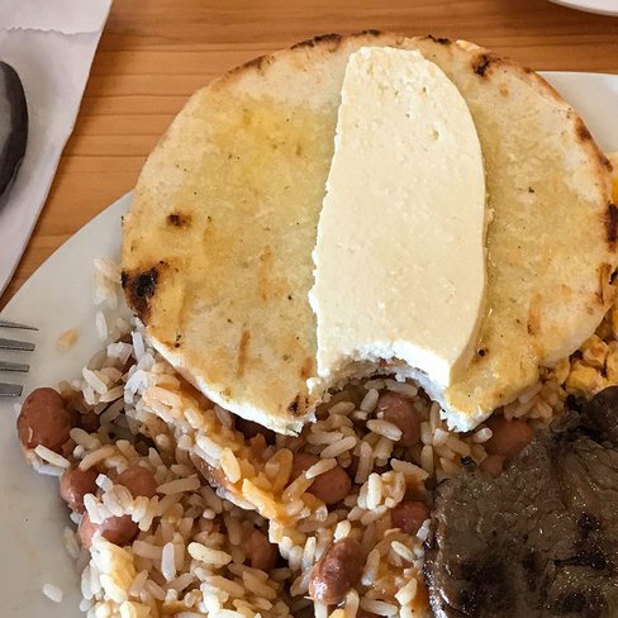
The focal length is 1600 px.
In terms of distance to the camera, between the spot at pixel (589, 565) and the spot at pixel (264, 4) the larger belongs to the spot at pixel (264, 4).
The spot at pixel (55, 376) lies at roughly 19 inches from the camera.
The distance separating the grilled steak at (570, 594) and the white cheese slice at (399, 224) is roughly 5 inches.
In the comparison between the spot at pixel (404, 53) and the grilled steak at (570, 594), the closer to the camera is the grilled steak at (570, 594).
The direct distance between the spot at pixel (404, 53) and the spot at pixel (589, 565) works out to 7 inches.
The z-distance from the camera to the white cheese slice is 19 inches.
